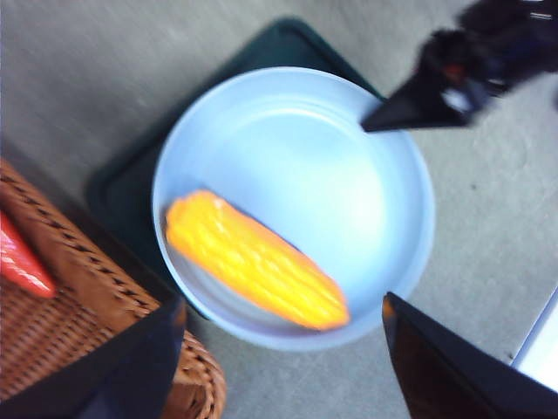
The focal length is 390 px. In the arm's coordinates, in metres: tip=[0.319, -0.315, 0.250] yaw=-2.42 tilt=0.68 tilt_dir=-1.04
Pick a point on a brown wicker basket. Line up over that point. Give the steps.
Brown wicker basket: pixel (74, 272)
Where the gripper would land: (250, 323)
Gap right in the picture ≈ -0.125 m
Gap up in the picture ≈ 0.034 m
Picture right, in the arm's axes = (cos(yaw), sin(yaw)) = (cos(-2.42), sin(-2.42)) = (-0.751, -0.661)
Picture up, in the arm's axes = (-sin(yaw), cos(yaw)) = (0.661, -0.751)
Move = gap right · picture right + gap up · picture up = -0.125 · (-0.751, -0.661) + 0.034 · (0.661, -0.751) = (0.116, 0.057) m
Goal = tip + move = (0.319, -0.315) + (0.116, 0.057) = (0.435, -0.258) m
Distance to move = √(0.116² + 0.057²) = 0.129 m
Already lined up (within 0.02 m)? 0.129 ≥ 0.02, so no
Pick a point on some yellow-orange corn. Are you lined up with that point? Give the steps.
Yellow-orange corn: pixel (254, 259)
Where the gripper would land: (250, 323)
Gap right in the picture ≈ -0.001 m
Gap up in the picture ≈ 0.042 m
Picture right, in the arm's axes = (cos(yaw), sin(yaw)) = (cos(-2.42), sin(-2.42)) = (-0.751, -0.661)
Picture up, in the arm's axes = (-sin(yaw), cos(yaw)) = (0.661, -0.751)
Move = gap right · picture right + gap up · picture up = -0.001 · (-0.751, -0.661) + 0.042 · (0.661, -0.751) = (0.029, -0.031) m
Goal = tip + move = (0.319, -0.315) + (0.029, -0.031) = (0.348, -0.346) m
Distance to move = √(0.029² + (-0.031)²) = 0.042 m
Lined up (within 0.02 m)? 0.042 ≥ 0.02, so no
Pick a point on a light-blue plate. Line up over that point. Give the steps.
Light-blue plate: pixel (349, 175)
Where the gripper would land: (250, 323)
Gap right in the picture ≈ 0.083 m
Gap up in the picture ≈ 0.123 m
Picture right, in the arm's axes = (cos(yaw), sin(yaw)) = (cos(-2.42), sin(-2.42)) = (-0.751, -0.661)
Picture up, in the arm's axes = (-sin(yaw), cos(yaw)) = (0.661, -0.751)
Move = gap right · picture right + gap up · picture up = 0.083 · (-0.751, -0.661) + 0.123 · (0.661, -0.751) = (0.019, -0.147) m
Goal = tip + move = (0.319, -0.315) + (0.019, -0.147) = (0.338, -0.462) m
Distance to move = √(0.019² + (-0.147)²) = 0.148 m
Already lined up (within 0.02 m)? 0.148 ≥ 0.02, so no
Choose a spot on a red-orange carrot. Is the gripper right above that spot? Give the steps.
Red-orange carrot: pixel (22, 261)
Where the gripper would land: (250, 323)
Gap right in the picture ≈ -0.162 m
Gap up in the picture ≈ 0.043 m
Picture right, in the arm's axes = (cos(yaw), sin(yaw)) = (cos(-2.42), sin(-2.42)) = (-0.751, -0.661)
Picture up, in the arm's axes = (-sin(yaw), cos(yaw)) = (0.661, -0.751)
Move = gap right · picture right + gap up · picture up = -0.162 · (-0.751, -0.661) + 0.043 · (0.661, -0.751) = (0.150, 0.075) m
Goal = tip + move = (0.319, -0.315) + (0.150, 0.075) = (0.469, -0.240) m
Distance to move = √(0.150² + 0.075²) = 0.168 m
Lined up (within 0.02 m)? 0.168 ≥ 0.02, so no
